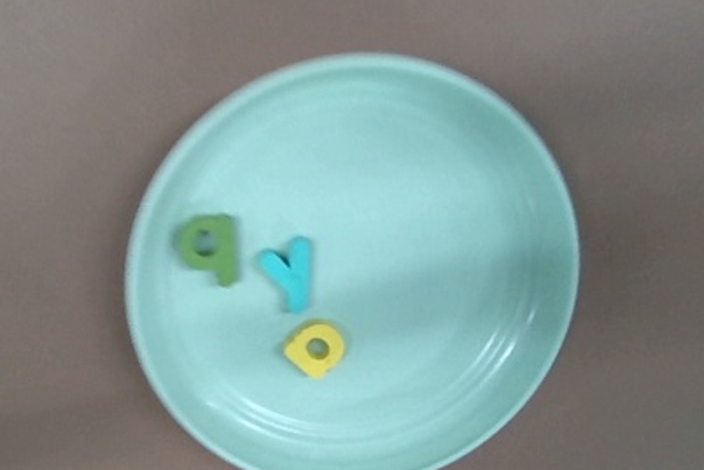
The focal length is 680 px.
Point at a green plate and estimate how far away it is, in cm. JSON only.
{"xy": [456, 209], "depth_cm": 30.9}
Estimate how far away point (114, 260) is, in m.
0.311
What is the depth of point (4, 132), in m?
0.290
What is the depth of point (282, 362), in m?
0.330
